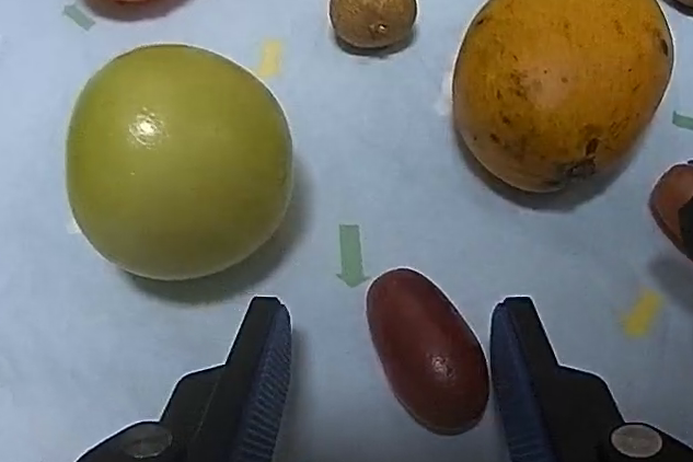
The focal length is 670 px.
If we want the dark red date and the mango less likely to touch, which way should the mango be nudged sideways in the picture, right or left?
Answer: right
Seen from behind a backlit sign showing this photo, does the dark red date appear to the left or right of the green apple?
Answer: left
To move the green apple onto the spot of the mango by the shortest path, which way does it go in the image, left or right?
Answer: right
